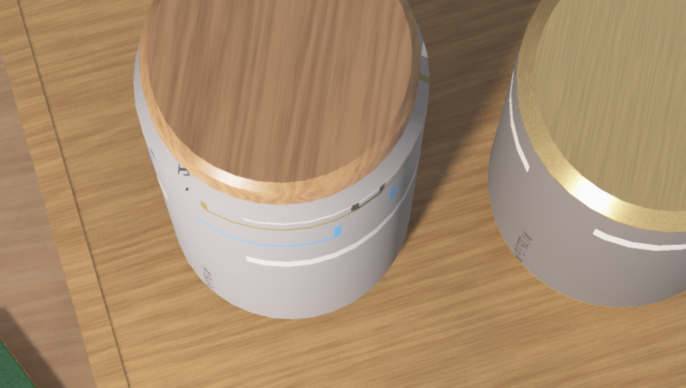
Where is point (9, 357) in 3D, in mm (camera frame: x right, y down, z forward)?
(-186, 91, 1234)

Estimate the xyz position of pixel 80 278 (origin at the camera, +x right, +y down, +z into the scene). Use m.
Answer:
(-0.075, 0.024, 0.631)

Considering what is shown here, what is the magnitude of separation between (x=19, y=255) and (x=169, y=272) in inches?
26.13

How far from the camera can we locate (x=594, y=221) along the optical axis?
537 millimetres

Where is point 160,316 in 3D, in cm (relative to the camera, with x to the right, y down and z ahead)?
(-5.2, 3.5, 62.9)

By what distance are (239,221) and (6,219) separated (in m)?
0.800

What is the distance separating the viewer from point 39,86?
2.111 feet

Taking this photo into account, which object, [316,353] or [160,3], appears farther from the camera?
[316,353]

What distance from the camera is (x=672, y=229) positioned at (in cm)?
52.6

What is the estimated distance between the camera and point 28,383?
4.037 feet

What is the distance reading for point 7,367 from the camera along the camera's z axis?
48.52 inches

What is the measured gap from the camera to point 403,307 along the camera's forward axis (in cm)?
63.0

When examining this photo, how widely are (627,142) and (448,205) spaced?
0.116m

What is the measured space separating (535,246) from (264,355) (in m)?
0.085

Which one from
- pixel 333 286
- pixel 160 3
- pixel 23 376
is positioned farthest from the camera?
pixel 23 376

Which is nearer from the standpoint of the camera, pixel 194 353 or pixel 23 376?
pixel 194 353

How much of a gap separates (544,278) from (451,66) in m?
0.071

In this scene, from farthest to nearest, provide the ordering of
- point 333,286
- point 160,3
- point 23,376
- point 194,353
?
point 23,376, point 194,353, point 333,286, point 160,3

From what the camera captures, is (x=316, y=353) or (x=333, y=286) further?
(x=316, y=353)

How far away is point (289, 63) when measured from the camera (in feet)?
1.603

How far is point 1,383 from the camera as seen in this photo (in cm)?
123.0

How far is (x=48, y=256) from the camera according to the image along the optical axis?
1281 mm

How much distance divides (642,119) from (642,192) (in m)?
0.018
